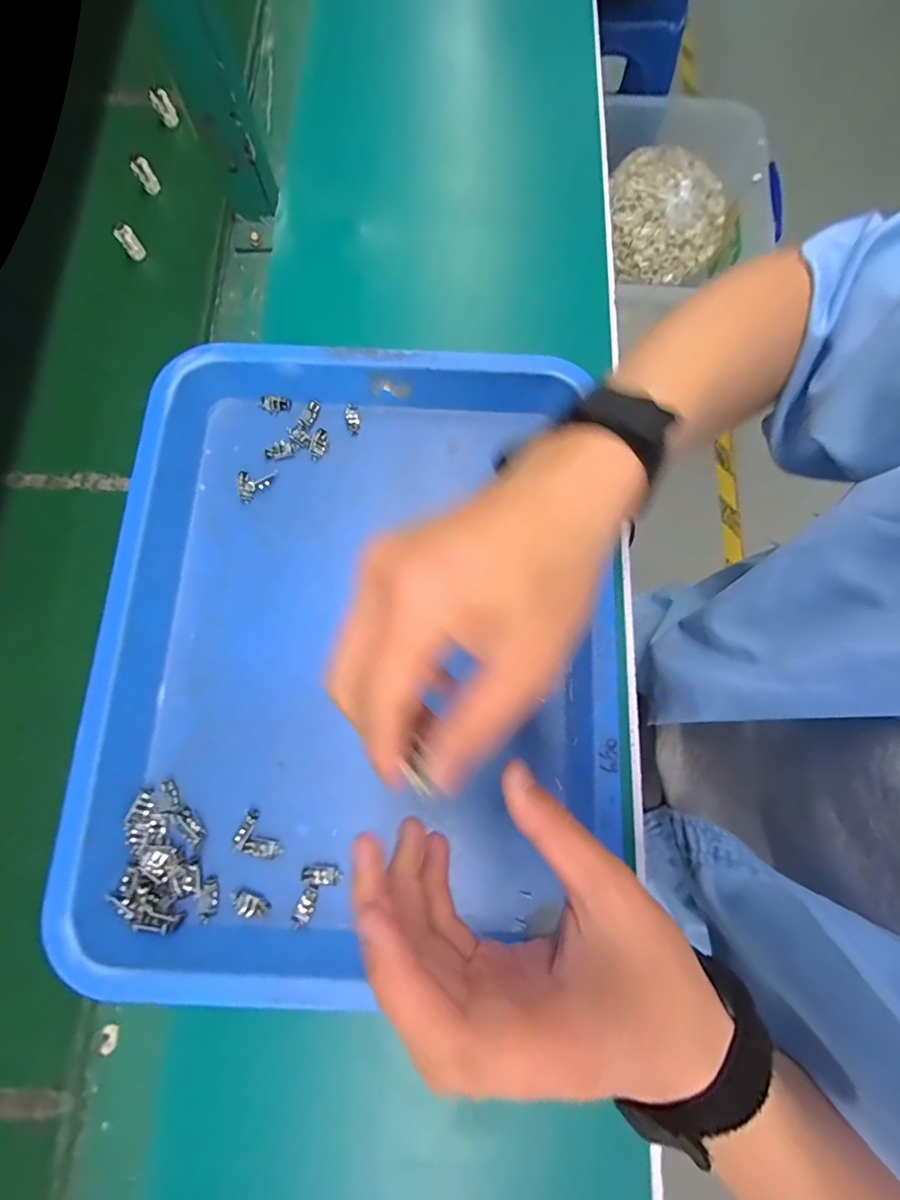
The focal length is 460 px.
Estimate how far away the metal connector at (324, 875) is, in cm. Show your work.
Edge pixels: (300, 875), (342, 875)
Actual size ≈ 2.7 cm
Size in the image = 342 - 300 = 42 px
Depth = focal length * actual size / size in the image = 460 * 2.7 / 42 = 29.6 cm
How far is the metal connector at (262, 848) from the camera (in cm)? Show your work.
Edge pixels: (243, 845), (282, 852)
Actual size ≈ 2.6 cm
Size in the image = sqrt((282 - 243)^2 + (852 - 845)^2) = 40 px
Depth = focal length * actual size / size in the image = 460 * 2.6 / 40 = 29.9 cm
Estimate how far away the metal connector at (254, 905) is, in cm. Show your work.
Edge pixels: (232, 904), (270, 904)
Actual size ≈ 2.5 cm
Size in the image = 270 - 232 = 38 px
Depth = focal length * actual size / size in the image = 460 * 2.5 / 38 = 30.3 cm
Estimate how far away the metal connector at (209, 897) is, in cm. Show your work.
Edge pixels: (208, 877), (208, 922)
Actual size ≈ 2.9 cm
Size in the image = 922 - 877 = 45 px
Depth = focal length * actual size / size in the image = 460 * 2.9 / 45 = 29.6 cm
